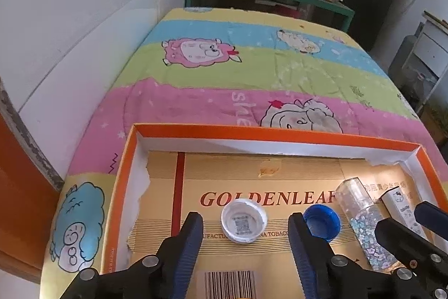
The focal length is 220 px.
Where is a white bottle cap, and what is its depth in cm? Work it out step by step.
Location: (244, 219)
Edge pixels: (221, 220), (266, 220)
Size in pixels = 266 - 221 = 45 px
Actual size ≈ 3.0 cm
Depth = focal length · actual size / size in pixels = 220 · 3.0 / 45 = 14.7 cm
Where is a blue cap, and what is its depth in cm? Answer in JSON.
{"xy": [322, 221], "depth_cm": 15.6}
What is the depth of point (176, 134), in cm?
16.6
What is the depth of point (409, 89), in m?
1.229
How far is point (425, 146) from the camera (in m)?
0.267
